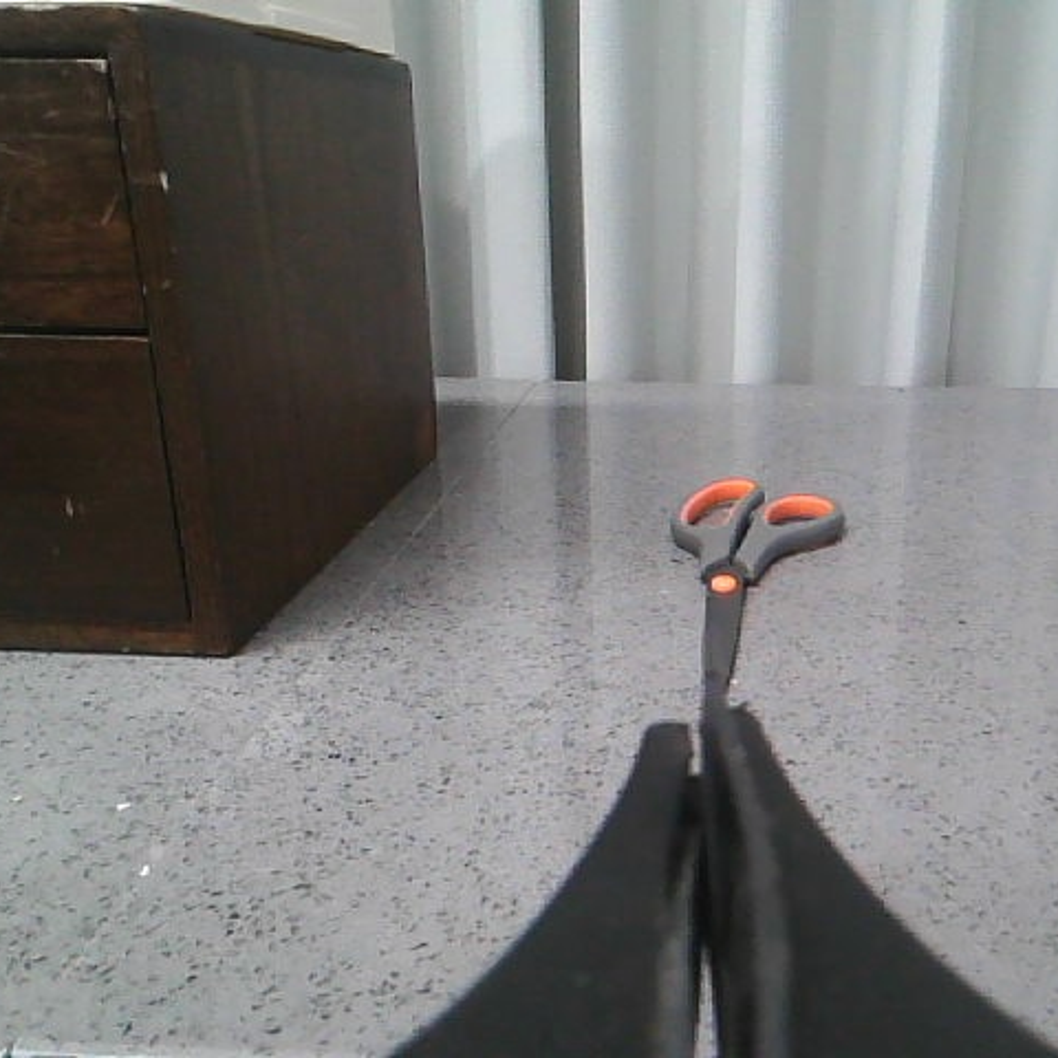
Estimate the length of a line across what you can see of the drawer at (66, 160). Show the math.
True span ≈ 7.8 cm
Opposite edges: (66, 60), (66, 327)
Apparent span = 327 − 60 = 267 px
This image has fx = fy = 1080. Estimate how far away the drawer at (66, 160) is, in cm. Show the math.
Depth = focal length × true span / apparent span = 1080 × 7.8 / 267 = 31.6 cm
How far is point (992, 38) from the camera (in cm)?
72.7
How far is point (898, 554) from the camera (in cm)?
48.3
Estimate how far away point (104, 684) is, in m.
0.362
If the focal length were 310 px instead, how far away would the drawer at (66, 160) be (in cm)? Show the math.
Depth = focal length × true span / apparent span = 310 × 7.8 / 267 = 9.1 cm
